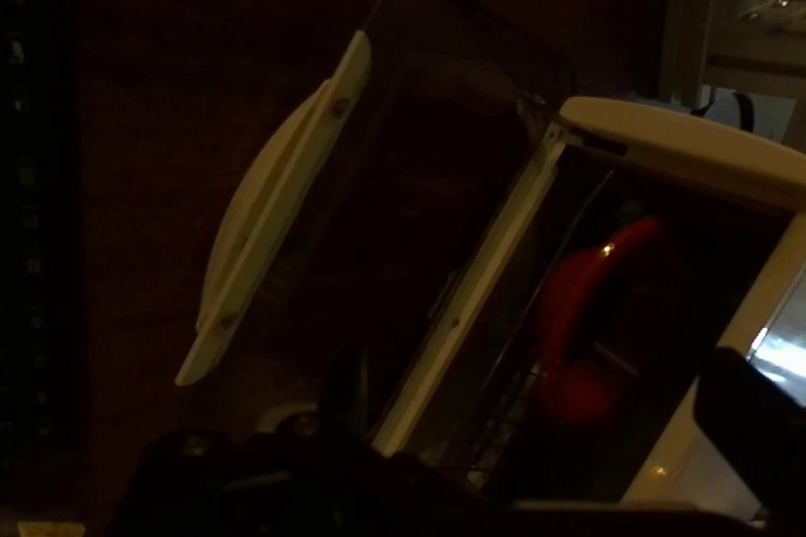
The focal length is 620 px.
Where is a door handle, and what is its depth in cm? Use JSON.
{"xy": [266, 221], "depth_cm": 30.1}
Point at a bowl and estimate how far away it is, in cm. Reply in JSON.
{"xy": [570, 302], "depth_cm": 35.7}
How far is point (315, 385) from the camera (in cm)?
41.4
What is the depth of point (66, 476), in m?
0.331
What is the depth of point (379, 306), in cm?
42.0
